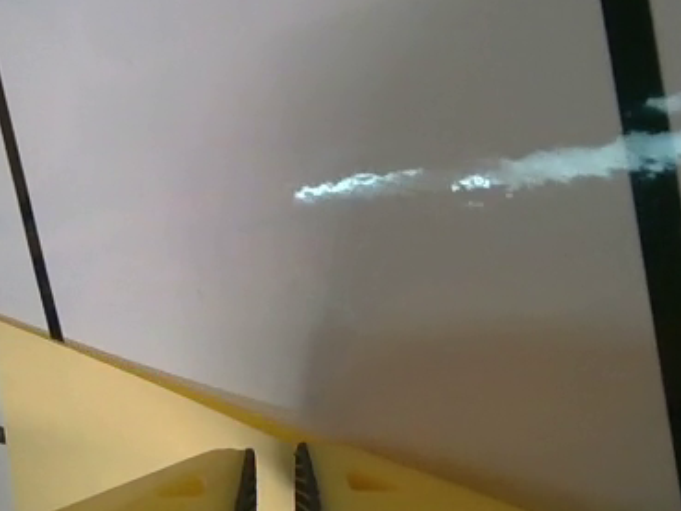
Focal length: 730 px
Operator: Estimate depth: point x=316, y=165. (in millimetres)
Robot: I'd estimate 88 mm.
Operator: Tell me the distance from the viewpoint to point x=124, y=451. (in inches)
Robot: Approximately 4.9 in.
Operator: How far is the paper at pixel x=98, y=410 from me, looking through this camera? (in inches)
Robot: Somewhere near 4.9 in.
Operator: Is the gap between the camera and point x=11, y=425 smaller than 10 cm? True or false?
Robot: False.
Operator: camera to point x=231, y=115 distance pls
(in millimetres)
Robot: I'd say 93 mm.
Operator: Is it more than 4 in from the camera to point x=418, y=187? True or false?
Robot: False.
